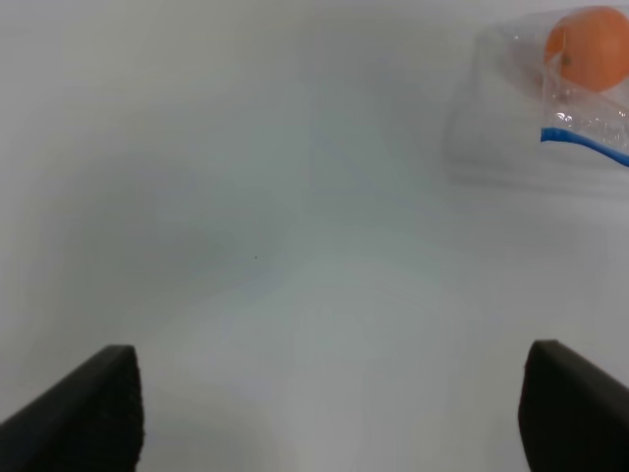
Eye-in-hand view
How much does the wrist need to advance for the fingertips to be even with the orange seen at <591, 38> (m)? 0.358
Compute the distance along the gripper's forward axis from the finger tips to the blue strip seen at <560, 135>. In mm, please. 353
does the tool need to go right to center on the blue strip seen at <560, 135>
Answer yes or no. Yes
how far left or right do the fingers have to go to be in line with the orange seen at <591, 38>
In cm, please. right by 19.6
